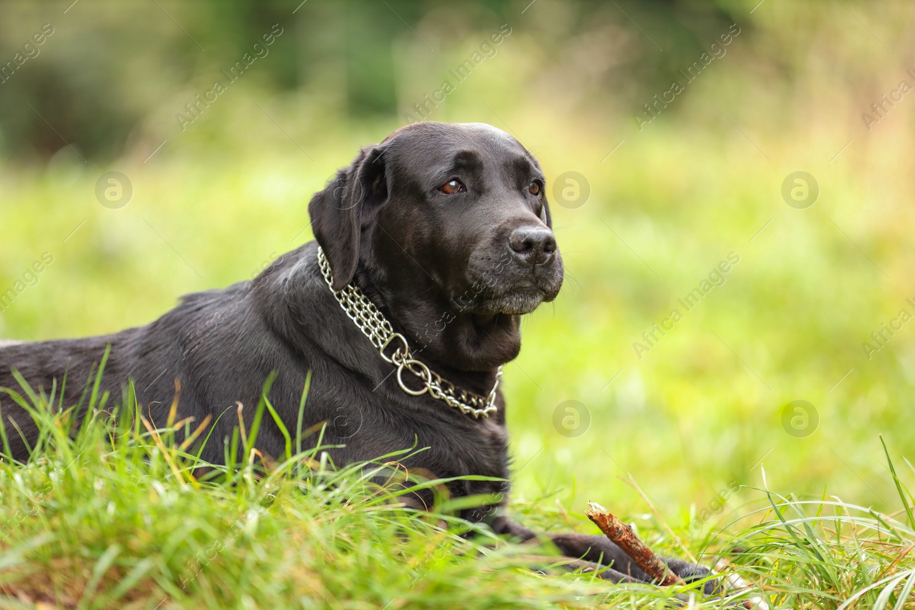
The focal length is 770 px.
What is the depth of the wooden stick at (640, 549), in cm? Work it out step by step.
Edges: (588, 502), (675, 583)
Real span ≈ 35.8 cm
Apparent span = sqrt((675 - 588)^2 + (583 - 502)^2) = 119 px
Depth = focal length * real span / apparent span = 770 * 35.8 / 119 = 231.6 cm
